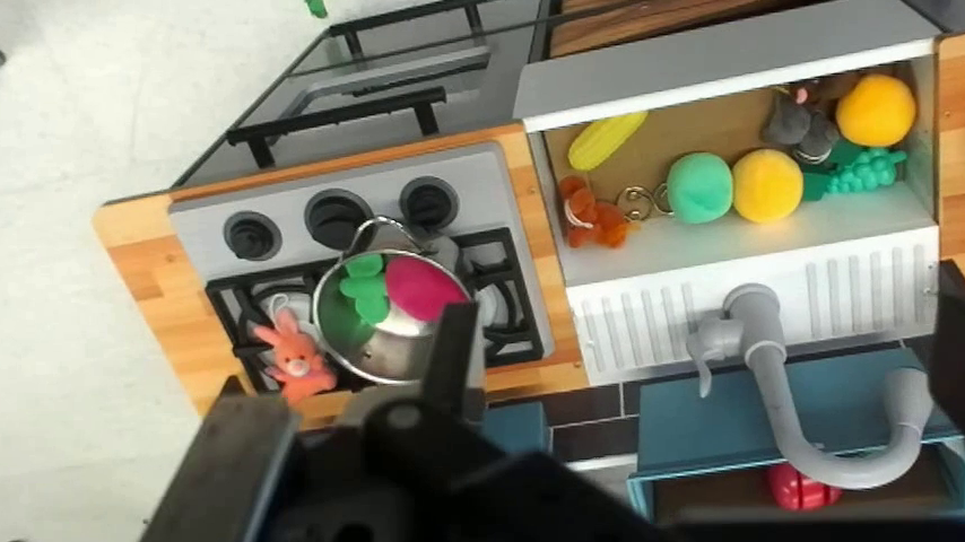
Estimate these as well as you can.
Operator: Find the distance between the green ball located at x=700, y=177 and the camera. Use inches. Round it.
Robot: 31 inches
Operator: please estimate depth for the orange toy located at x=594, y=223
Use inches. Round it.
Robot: 31 inches
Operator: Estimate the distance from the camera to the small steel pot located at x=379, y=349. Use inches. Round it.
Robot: 27 inches
